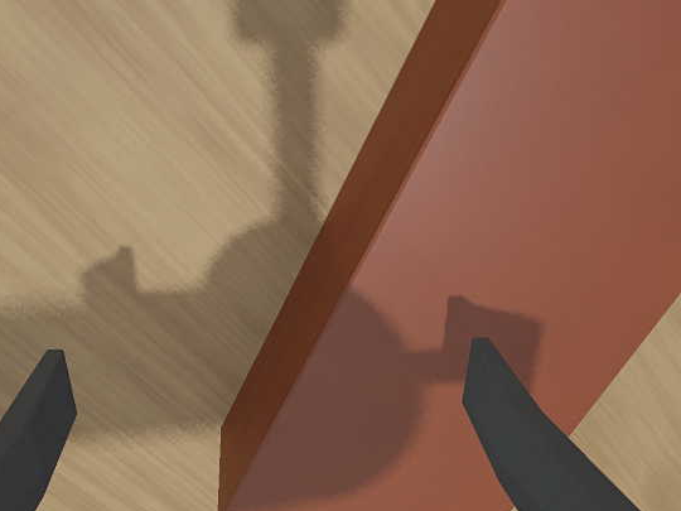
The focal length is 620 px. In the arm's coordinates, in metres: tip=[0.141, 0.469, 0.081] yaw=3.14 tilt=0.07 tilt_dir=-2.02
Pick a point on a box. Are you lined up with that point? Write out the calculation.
Box: pixel (449, 247)
Where the gripper would land: (259, 260)
Gap right in the picture ≈ 0.049 m
Gap up in the picture ≈ 0.022 m
Picture right, in the arm's axes = (cos(yaw), sin(yaw)) = (cos(3.14), sin(3.14)) = (-1.000, 0.002)
Picture up, in the arm's axes = (-sin(yaw), cos(yaw)) = (-0.002, -1.000)
Move = gap right * picture right + gap up * picture up = 0.049 * (-1.000, 0.002) + 0.022 * (-0.002, -1.000) = (-0.049, -0.022) m
Target = tip + move = (0.141, 0.469) + (-0.049, -0.022) = (0.092, 0.447) m
Distance to move = sqrt((-0.049)^2 + (-0.022)^2) = 0.054 m
Lined up (within 0.02 m)? 0.054 >= 0.02, so no
